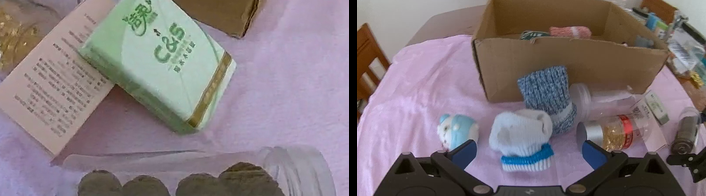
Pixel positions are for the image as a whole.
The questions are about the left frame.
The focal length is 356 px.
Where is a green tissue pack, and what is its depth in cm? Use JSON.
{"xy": [160, 57], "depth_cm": 14.5}
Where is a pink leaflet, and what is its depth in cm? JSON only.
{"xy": [60, 86], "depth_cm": 13.9}
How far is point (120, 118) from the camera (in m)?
0.171
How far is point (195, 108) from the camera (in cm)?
15.1
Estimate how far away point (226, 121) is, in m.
0.171
